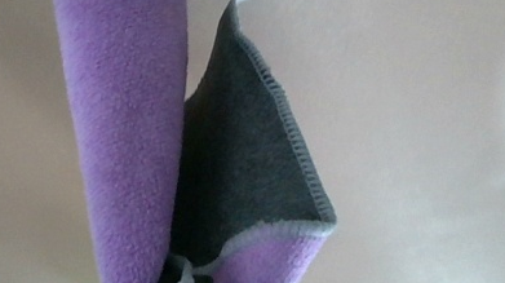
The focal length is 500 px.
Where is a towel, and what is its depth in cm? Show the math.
Pixel: (206, 185)
Edge pixels: (75, 127), (282, 92)
Apparent span = sqrt((282 - 75)**2 + (127 - 92)**2) = 210 px
True span ~ 7.5 cm
Distance from the camera = focal length * true span / apparent span = 500 * 7.5 / 210 = 17.9 cm
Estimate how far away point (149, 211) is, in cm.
15.7
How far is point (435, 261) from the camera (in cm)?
82.6
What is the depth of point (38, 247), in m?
0.616
